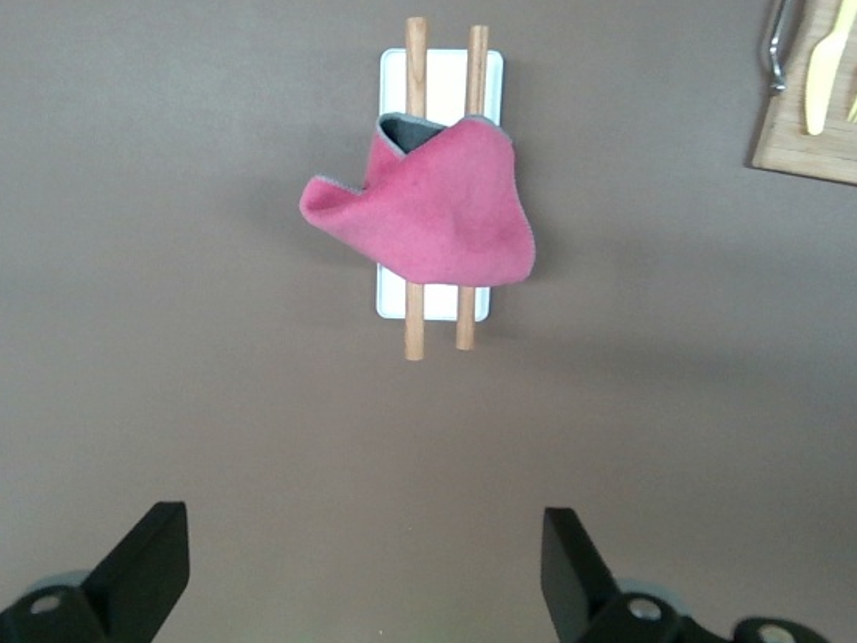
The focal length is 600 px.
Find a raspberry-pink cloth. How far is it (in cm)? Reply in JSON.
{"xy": [437, 213], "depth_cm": 42.2}
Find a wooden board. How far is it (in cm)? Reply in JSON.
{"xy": [854, 154], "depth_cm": 51.7}
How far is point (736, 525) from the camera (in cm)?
62.2
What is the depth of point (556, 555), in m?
0.138
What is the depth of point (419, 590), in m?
0.658
